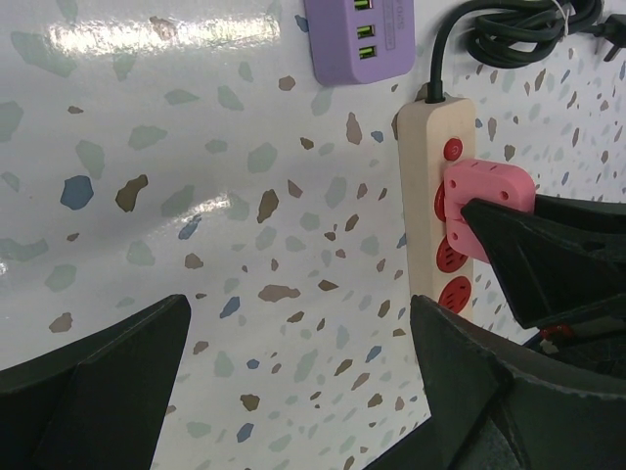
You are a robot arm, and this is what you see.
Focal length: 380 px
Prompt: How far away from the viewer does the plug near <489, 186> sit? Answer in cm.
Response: 22.6cm

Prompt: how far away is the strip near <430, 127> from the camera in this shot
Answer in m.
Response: 0.243m

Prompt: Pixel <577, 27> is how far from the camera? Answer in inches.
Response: 12.0in

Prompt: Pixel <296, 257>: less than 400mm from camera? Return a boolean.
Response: true

